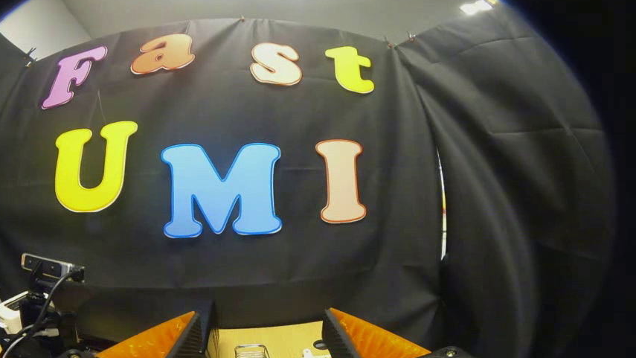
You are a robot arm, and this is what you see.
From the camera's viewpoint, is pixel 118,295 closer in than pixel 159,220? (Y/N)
Y

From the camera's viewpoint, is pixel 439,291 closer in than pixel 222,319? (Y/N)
N

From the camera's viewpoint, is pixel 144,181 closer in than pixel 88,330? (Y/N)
N

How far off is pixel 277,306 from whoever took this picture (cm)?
61.4 cm

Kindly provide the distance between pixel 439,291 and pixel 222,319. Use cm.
76.4 cm

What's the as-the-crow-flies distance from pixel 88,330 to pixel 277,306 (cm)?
54.0 cm

